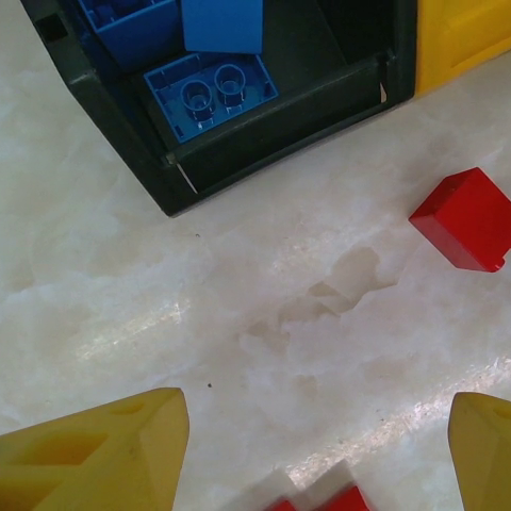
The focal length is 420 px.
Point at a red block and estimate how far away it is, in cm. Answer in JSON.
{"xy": [467, 218], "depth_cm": 19.2}
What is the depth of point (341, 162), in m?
0.21
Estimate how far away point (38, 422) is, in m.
0.19
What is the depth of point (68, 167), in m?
0.19
